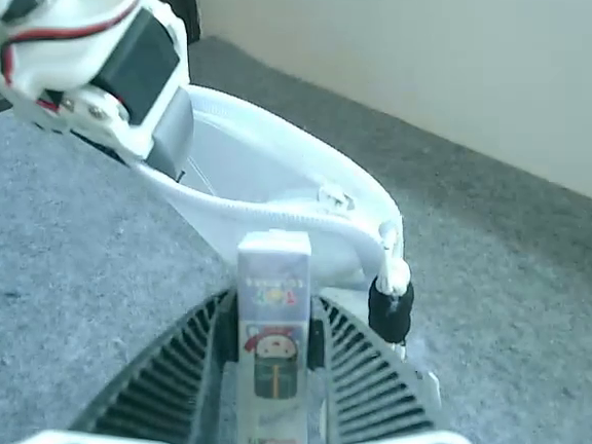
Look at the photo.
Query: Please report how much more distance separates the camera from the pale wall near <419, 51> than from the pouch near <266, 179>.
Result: 11.3 inches
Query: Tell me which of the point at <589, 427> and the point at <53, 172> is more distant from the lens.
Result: the point at <53, 172>
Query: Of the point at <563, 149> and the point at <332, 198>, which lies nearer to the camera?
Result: the point at <332, 198>
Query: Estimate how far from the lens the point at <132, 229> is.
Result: 16.4 inches
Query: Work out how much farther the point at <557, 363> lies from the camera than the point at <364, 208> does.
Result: 5.5 inches
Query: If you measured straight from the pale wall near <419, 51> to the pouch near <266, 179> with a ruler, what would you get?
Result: 14.1 inches
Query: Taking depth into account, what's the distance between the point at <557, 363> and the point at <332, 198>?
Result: 9.3 inches
